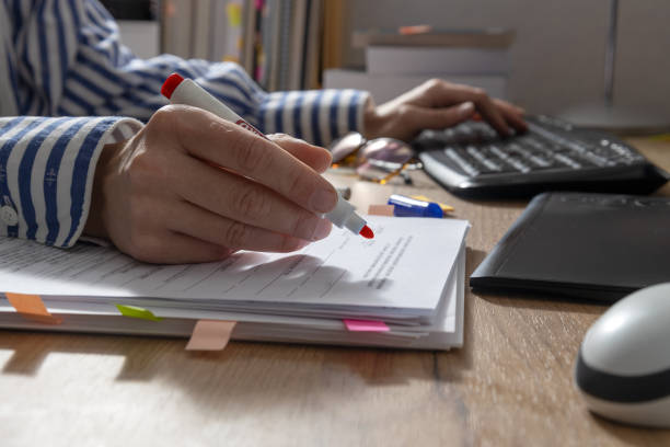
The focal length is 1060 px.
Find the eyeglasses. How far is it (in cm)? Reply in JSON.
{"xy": [374, 157], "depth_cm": 95.7}
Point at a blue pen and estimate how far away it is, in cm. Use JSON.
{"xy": [414, 207], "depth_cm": 74.9}
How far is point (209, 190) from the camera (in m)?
0.617
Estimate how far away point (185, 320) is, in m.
0.557
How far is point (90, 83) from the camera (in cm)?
100.9
